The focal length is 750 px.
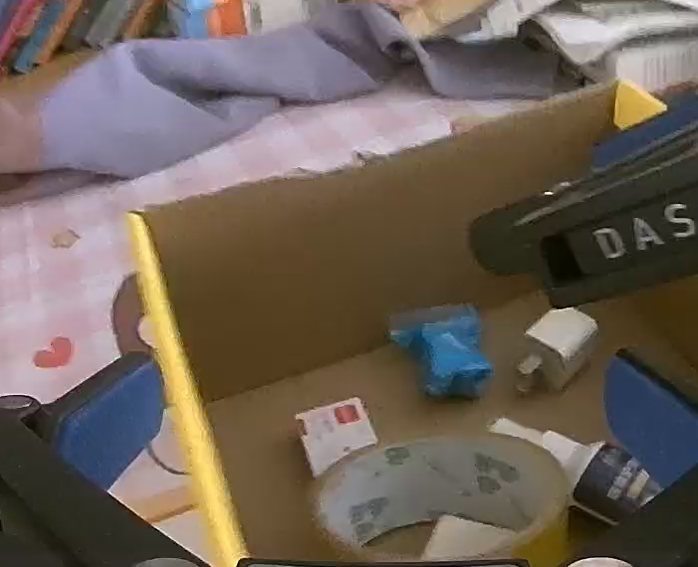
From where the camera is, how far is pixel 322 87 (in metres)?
0.595

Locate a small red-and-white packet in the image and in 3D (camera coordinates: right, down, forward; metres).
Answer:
(340,430), at (-0.004, 0.066, 0.329)

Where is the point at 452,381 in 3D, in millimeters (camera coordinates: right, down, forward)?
(47, 46, 341)

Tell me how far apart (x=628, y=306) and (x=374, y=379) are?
14.2 centimetres

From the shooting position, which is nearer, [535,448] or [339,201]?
[535,448]

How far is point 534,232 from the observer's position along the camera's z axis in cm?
15.1

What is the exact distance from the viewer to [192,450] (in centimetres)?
19.9

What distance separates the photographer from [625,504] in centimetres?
26.6

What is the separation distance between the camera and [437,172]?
0.328 m

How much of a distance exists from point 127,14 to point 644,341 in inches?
20.53

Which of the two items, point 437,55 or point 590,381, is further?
point 437,55

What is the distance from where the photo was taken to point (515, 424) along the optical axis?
1.023 feet

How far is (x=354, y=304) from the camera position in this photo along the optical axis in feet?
1.176

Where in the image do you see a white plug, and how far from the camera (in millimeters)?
[558,343], 336 millimeters

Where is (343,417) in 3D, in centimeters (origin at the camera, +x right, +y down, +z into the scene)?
(-0.3, 6.1, 33.3)

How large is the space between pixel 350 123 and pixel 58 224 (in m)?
0.235

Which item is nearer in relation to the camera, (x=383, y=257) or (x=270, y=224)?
(x=270, y=224)

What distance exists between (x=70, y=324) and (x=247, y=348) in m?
0.135

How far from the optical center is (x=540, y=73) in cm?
59.1

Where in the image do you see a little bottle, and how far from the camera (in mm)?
(601, 472), 274 mm
